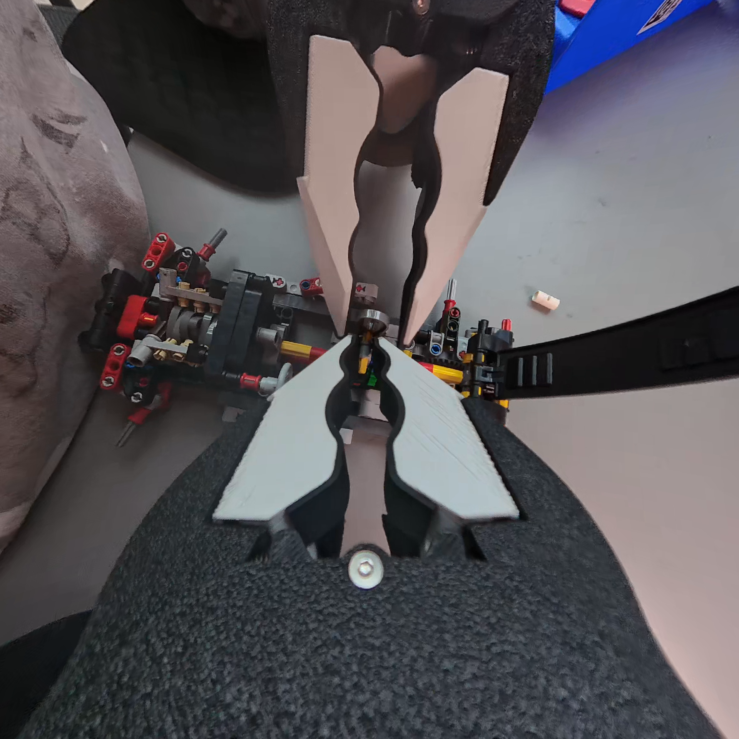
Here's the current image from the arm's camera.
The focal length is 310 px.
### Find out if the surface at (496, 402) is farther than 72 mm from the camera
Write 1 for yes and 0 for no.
1

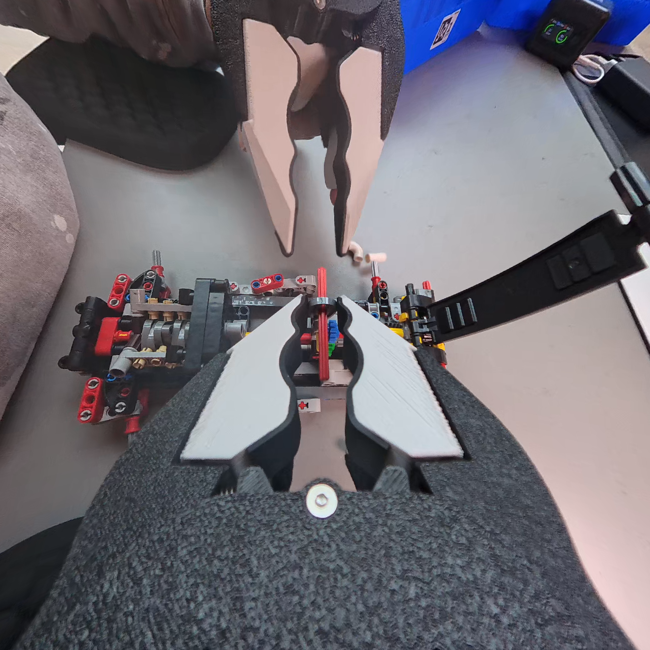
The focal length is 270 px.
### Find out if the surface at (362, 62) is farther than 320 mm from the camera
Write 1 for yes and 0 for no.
0

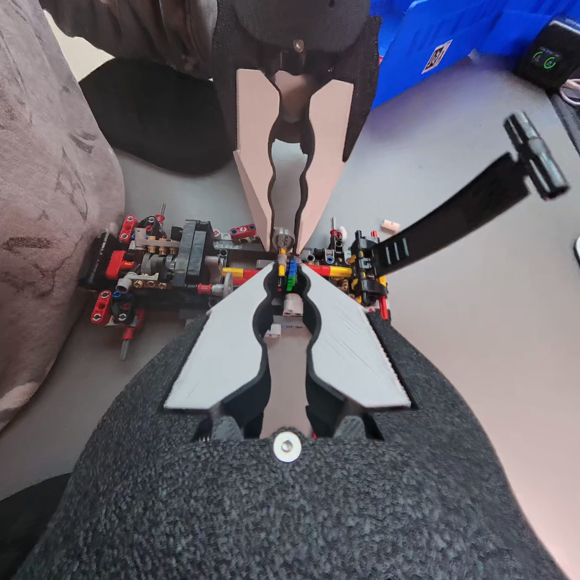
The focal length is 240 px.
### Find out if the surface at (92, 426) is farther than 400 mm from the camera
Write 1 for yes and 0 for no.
0

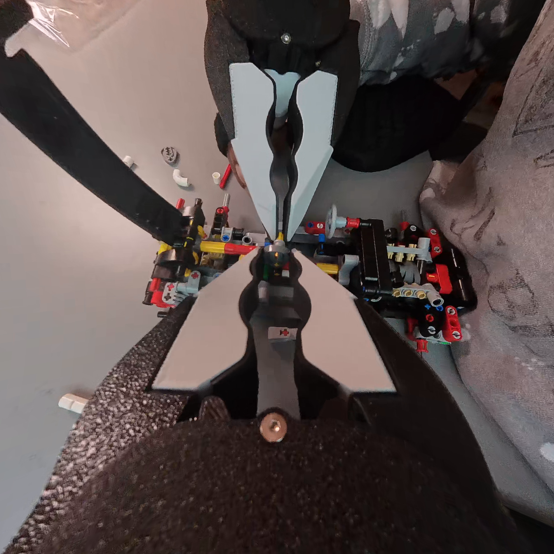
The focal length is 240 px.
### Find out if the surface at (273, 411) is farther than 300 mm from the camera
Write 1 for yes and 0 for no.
0

